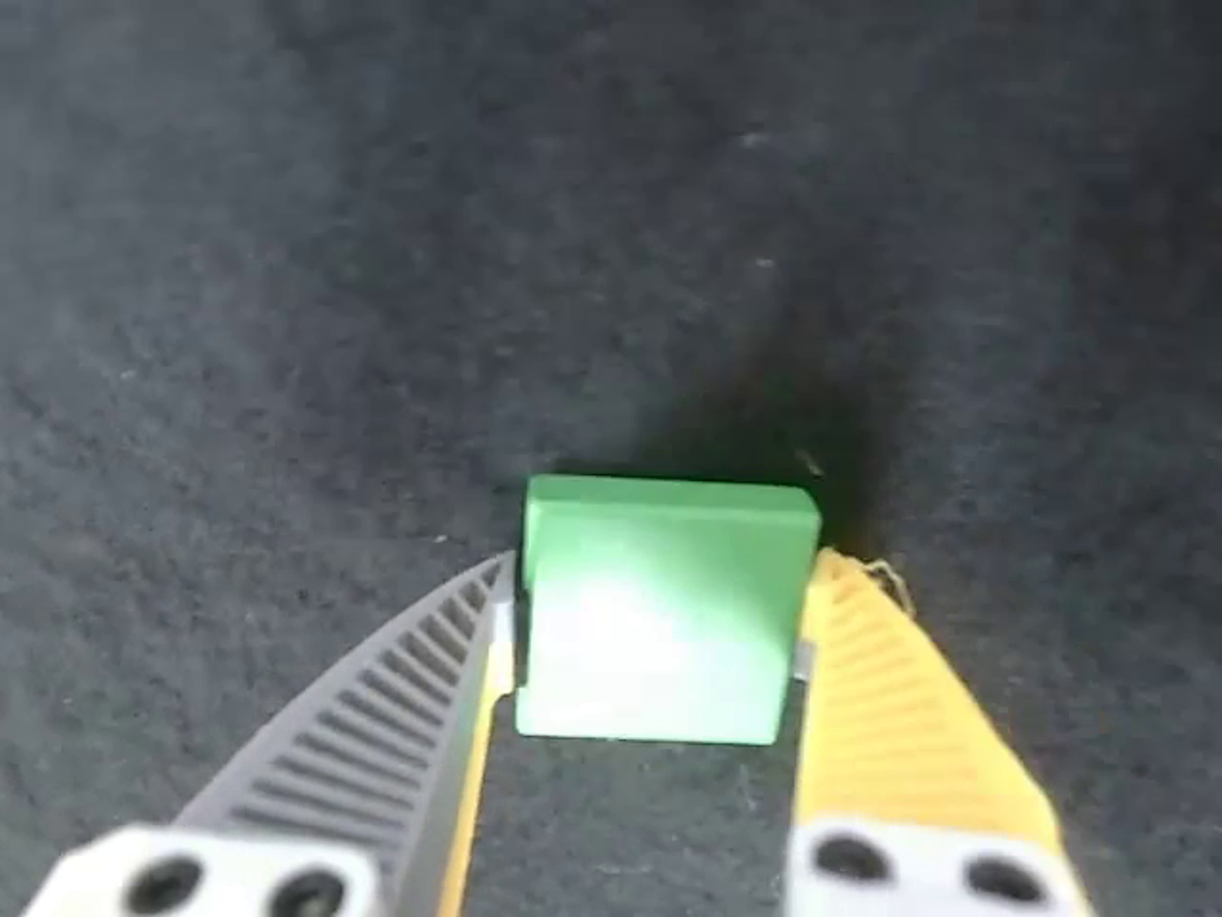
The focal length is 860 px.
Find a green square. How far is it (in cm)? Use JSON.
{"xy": [663, 583], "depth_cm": 12.5}
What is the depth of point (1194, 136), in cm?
10.9
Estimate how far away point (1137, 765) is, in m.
0.15
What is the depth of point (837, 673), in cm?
10.5
